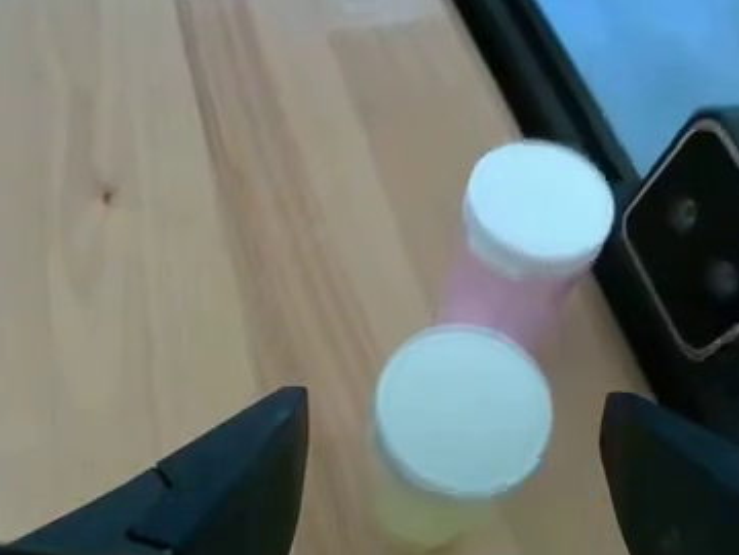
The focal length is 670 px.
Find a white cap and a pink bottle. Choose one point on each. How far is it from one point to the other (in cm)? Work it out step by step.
White cap: at (462, 397), depth ≈ 9.8 cm
Pink bottle: at (540, 202), depth ≈ 11.9 cm
Difference in the image plane ≈ 3.6 cm
Depth difference = 11.9 - 9.8 = 2.1 cm
Distance = √(difference in the image plane² + depth difference²) = √(3.6² + 2.1²) = 4.2 cm
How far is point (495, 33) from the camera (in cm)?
23.5
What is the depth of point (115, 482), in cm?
14.8
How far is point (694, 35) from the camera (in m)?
1.54
